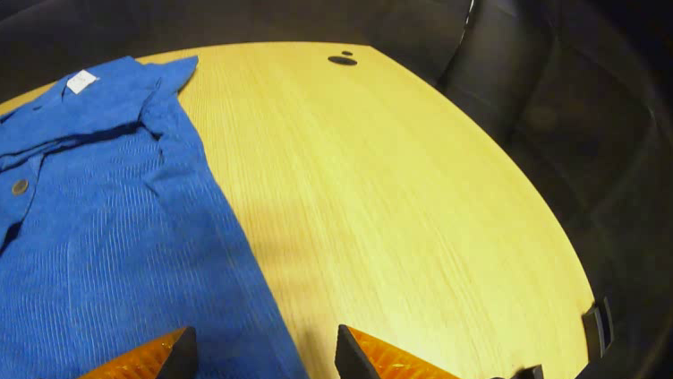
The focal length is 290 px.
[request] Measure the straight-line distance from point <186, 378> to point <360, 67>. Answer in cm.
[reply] ~56.2 cm.
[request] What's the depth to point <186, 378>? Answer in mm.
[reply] ~92 mm.
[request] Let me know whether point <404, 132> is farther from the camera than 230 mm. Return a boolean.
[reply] True
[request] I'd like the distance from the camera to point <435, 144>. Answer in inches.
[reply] ~13.4 in.
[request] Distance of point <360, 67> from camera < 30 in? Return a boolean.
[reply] True
